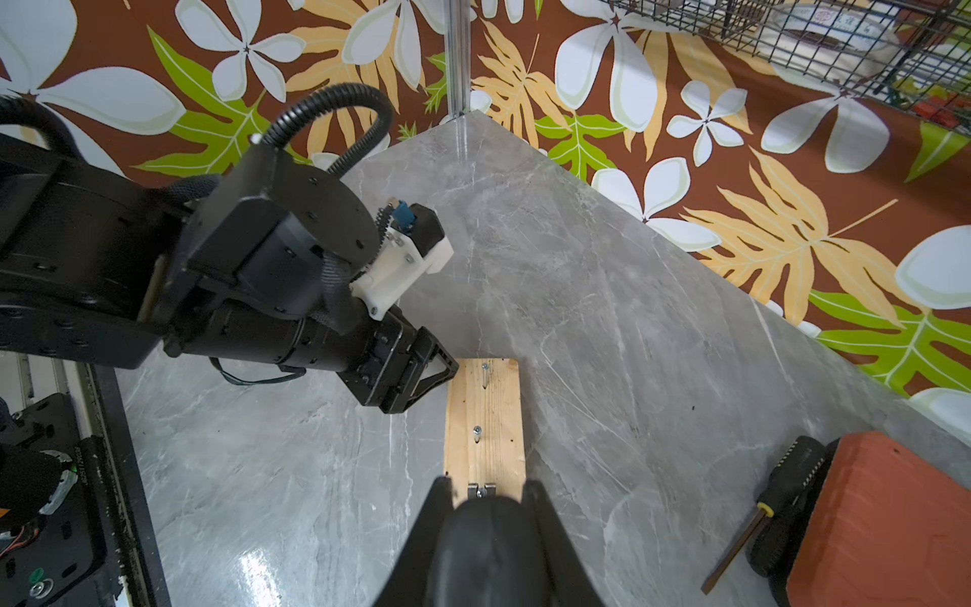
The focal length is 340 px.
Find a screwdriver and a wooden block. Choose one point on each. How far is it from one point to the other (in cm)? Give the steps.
Screwdriver: at (790, 477), depth ≈ 33.8 cm
Wooden block: at (490, 460), depth ≈ 32.4 cm
Gap across the image ≈ 30.0 cm
Depth gap = 33.8 - 32.4 = 1.4 cm
Distance = sqrt(gap across the image^2 + depth gap^2) = sqrt(30.0^2 + 1.4^2) = 30.0 cm
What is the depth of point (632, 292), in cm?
48.7
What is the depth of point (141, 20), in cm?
39.7
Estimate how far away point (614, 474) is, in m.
0.36
